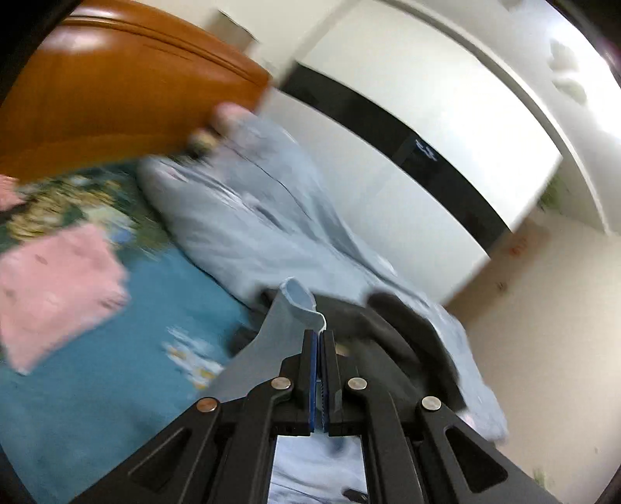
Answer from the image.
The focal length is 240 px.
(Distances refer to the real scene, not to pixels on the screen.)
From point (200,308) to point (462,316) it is 9.4 feet.
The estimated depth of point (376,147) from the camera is 4.7 feet.
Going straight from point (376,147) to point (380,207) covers 1.4 feet.
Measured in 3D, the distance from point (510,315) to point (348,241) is 6.6 feet.
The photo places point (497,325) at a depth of 6.0 feet.
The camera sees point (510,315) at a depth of 5.7 feet.
